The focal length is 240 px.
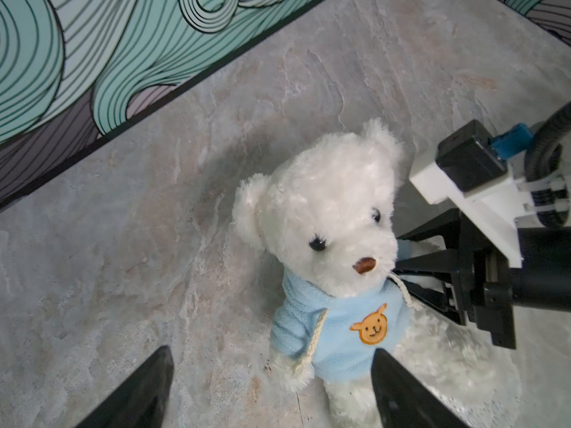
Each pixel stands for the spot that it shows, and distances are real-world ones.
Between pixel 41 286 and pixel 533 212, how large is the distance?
1.820 ft

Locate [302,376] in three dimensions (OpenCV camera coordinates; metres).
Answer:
(0.014, 0.136, 0.213)

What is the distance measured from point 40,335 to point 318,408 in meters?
0.384

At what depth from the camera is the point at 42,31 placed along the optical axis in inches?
11.61

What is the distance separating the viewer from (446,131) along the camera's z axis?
383 mm

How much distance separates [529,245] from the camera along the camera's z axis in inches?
7.07

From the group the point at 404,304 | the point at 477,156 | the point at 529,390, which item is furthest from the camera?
the point at 529,390

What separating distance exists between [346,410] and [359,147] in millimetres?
248

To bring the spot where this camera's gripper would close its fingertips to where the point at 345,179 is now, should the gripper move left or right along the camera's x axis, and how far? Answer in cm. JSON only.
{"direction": "right", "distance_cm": 5.2}

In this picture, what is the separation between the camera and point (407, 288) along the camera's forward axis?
0.234 m

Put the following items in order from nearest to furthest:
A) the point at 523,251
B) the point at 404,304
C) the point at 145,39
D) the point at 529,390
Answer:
the point at 523,251
the point at 404,304
the point at 529,390
the point at 145,39

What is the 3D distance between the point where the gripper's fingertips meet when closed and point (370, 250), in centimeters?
12.0

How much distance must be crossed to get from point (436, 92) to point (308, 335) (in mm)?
407

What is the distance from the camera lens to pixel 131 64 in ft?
1.258

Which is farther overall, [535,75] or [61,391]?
[535,75]

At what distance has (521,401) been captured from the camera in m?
0.276

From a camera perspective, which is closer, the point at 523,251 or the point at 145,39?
the point at 523,251

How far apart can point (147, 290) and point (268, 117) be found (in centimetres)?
30.9

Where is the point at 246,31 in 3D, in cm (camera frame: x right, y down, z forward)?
(-7.7, -32.9, 47.0)

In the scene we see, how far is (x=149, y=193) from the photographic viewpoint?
1.205 ft

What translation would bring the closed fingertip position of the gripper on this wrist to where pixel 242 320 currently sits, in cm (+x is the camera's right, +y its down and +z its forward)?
(-5.0, 7.7, 21.5)

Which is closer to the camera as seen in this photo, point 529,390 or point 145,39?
point 529,390

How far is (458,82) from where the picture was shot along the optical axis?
409mm

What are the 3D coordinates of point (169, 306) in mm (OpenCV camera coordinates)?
(-159, 118, 315)

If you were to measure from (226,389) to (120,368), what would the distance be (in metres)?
0.142

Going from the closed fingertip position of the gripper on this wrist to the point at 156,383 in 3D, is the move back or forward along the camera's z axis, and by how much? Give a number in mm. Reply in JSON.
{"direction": "back", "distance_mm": 17}

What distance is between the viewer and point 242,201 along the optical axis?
0.754 ft
